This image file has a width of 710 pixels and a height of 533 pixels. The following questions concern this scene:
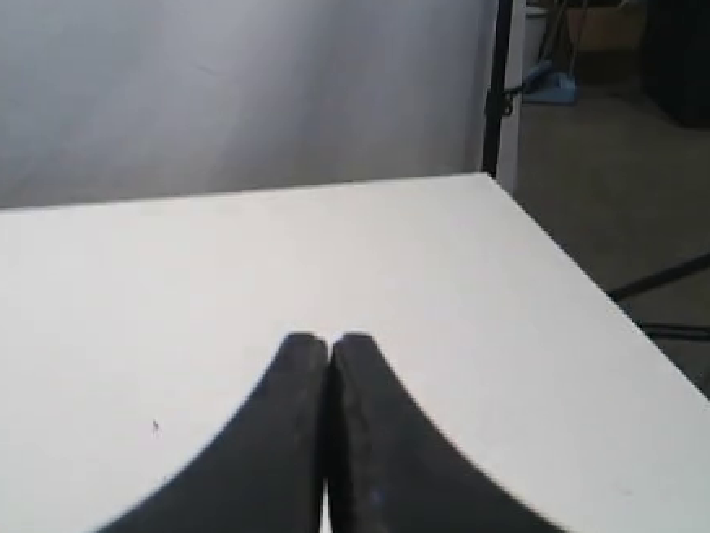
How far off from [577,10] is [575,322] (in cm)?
287.6

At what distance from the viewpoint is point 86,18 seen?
1055mm

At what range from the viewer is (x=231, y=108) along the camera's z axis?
1.155 metres

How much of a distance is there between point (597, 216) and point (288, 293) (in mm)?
1739

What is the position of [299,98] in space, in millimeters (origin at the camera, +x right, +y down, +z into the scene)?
(-82, -249, 1168)

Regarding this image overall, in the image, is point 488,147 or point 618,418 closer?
point 618,418

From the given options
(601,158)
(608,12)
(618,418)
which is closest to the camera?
(618,418)

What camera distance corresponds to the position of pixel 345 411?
9.4cm

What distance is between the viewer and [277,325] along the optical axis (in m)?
0.512

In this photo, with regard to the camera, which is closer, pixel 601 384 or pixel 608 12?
pixel 601 384

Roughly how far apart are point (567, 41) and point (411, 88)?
2.189m

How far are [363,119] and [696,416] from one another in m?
0.828

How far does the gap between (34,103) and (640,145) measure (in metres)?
2.067

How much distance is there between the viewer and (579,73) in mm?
3232

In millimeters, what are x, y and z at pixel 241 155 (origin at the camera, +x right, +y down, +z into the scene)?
(-171, -168, 1191)

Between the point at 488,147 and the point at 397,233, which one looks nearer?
the point at 397,233

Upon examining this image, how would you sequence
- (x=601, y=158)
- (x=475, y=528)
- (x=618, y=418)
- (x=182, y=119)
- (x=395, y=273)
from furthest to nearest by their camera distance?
(x=601, y=158) → (x=182, y=119) → (x=395, y=273) → (x=618, y=418) → (x=475, y=528)

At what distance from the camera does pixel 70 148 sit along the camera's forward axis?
3.722 ft

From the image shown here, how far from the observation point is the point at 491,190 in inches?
27.79

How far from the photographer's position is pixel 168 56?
110.3cm

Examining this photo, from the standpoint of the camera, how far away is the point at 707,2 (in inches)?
110.13

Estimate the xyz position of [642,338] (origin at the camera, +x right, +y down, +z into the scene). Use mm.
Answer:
(177, 44, 512)

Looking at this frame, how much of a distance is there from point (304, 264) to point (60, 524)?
264 millimetres
